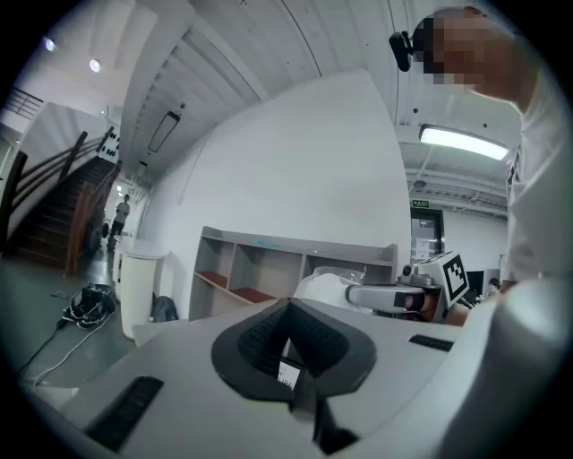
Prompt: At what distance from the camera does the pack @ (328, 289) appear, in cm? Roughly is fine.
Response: 17 cm.

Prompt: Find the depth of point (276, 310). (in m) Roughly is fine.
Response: 0.09 m.

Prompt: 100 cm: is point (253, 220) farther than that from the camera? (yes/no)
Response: No.

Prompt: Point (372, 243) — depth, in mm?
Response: 444 mm.

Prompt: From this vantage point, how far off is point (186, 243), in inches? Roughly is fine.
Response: 41 in.

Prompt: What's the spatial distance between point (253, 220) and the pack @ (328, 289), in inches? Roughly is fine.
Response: 24 in.

